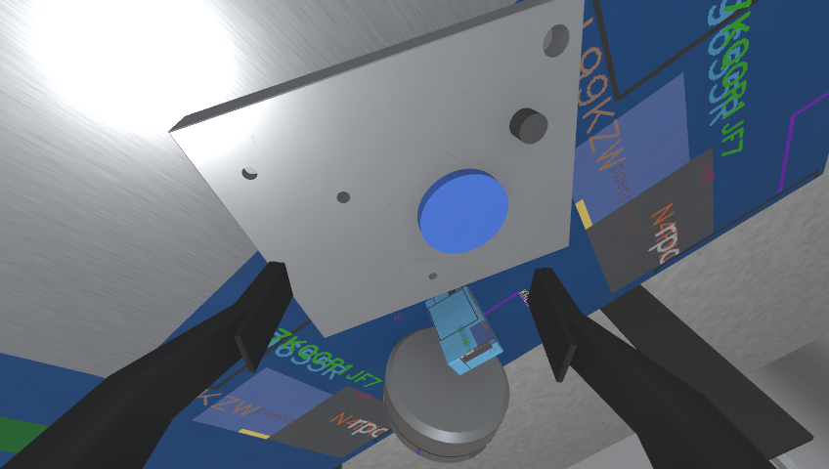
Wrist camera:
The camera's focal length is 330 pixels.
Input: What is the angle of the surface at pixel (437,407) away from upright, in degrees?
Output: 0°
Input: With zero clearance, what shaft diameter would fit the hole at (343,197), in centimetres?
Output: 0.6 cm
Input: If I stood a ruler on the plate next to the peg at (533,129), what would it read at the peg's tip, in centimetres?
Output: 0.9 cm
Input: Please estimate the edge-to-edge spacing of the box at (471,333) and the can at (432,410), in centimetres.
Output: 1.1 cm
